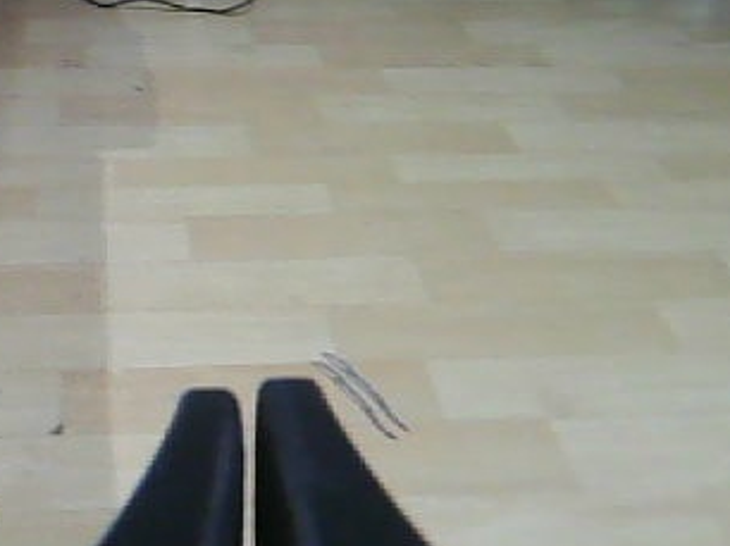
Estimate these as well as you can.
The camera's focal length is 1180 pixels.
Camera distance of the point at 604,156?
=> 2.21 meters
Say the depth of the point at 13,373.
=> 1.53 meters
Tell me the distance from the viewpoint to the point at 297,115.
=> 2.24 meters
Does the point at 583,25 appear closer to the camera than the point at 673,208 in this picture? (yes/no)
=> no
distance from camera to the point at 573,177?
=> 2.14 meters
